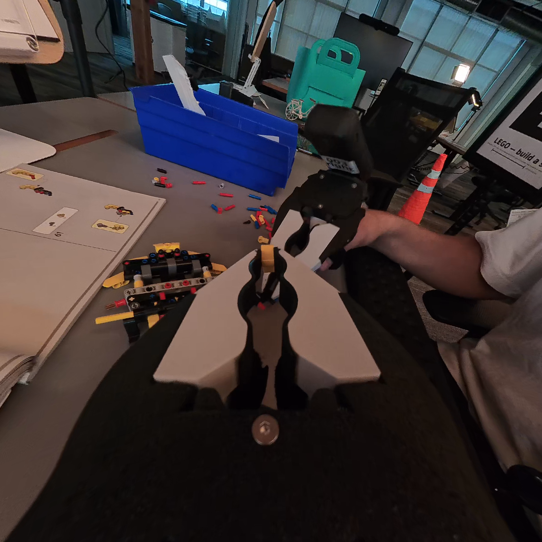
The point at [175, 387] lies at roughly 6 cm from the camera.
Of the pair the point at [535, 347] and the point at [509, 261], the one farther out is the point at [509, 261].
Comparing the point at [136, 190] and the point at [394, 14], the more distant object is the point at [394, 14].
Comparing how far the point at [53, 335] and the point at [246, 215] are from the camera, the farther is the point at [246, 215].
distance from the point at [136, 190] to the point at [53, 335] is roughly 25 cm
